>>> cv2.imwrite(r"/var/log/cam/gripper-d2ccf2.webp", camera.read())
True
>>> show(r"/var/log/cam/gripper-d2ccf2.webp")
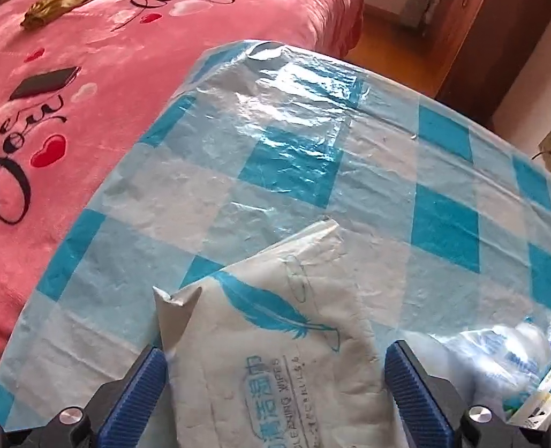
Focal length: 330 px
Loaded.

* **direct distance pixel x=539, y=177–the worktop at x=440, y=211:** 18.7 centimetres
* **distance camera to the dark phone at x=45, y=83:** 43.6 centimetres
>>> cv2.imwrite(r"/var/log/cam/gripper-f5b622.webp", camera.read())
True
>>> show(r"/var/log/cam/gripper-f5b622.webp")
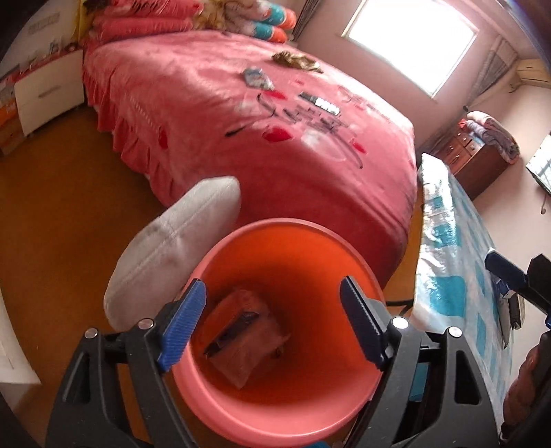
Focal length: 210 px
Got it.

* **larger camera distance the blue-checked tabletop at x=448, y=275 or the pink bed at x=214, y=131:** the pink bed
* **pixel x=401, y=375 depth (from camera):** 4.4 centimetres
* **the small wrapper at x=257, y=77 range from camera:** 51.7 centimetres
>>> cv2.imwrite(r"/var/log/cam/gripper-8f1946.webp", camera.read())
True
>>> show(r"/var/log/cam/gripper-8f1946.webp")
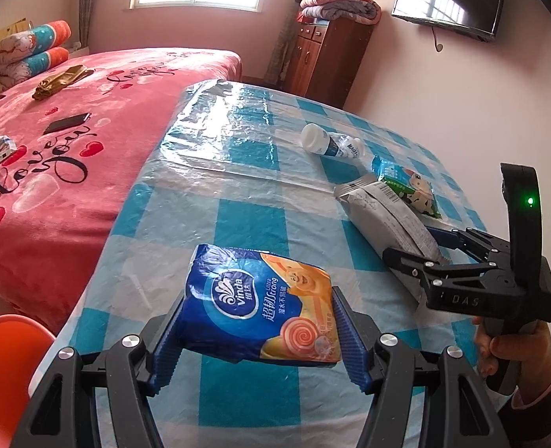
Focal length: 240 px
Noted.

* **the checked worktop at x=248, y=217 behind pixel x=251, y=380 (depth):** 8.1 centimetres
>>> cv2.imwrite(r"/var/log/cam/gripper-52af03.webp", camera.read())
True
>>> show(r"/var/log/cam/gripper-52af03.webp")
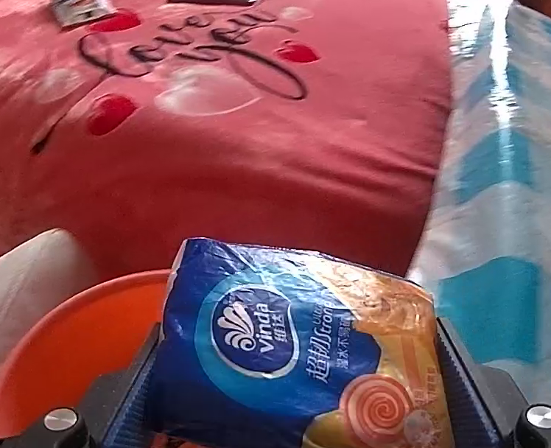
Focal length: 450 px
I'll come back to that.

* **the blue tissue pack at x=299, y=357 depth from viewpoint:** 9.6 centimetres
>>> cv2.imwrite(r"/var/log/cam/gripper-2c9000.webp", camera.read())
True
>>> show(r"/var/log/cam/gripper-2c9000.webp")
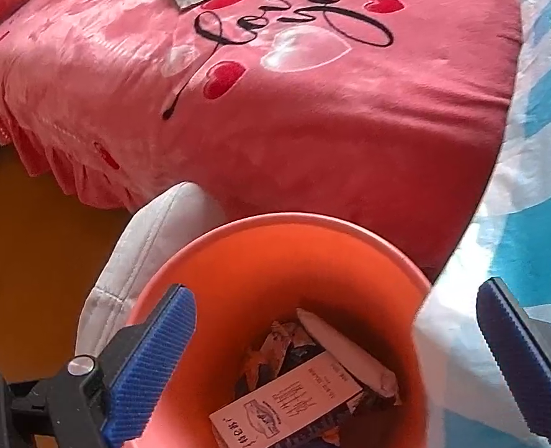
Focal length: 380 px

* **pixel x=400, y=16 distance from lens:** 40.1 centimetres
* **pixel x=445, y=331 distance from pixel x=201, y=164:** 34.2 centimetres
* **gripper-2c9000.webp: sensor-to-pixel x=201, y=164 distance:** 42.5 centimetres
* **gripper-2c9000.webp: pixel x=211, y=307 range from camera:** 30.0 centimetres
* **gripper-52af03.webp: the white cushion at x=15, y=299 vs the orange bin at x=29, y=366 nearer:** the orange bin
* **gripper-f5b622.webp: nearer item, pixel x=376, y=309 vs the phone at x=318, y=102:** pixel x=376, y=309
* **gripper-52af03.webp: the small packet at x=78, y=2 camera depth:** 57.6 centimetres
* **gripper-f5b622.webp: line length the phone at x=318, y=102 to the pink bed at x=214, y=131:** 40.8 centimetres
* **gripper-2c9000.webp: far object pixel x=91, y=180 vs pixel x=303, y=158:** pixel x=91, y=180
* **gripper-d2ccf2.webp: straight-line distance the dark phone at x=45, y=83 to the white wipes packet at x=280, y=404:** 61.3 centimetres
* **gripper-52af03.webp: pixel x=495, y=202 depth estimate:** 22.0 centimetres
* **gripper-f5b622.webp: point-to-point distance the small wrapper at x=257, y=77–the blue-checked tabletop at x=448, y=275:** 65.3 centimetres
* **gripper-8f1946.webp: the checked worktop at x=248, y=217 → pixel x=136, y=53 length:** 164.6 centimetres
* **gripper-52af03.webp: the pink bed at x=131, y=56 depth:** 48.6 centimetres
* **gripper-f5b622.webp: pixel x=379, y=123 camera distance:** 70.4 centimetres
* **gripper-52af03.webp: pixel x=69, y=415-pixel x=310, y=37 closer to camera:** pixel x=69, y=415
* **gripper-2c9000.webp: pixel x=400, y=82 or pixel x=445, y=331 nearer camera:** pixel x=445, y=331
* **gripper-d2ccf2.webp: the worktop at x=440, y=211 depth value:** 21.0 centimetres
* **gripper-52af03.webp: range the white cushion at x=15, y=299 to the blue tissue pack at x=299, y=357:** 27.1 centimetres
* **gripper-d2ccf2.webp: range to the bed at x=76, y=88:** 41.6 centimetres
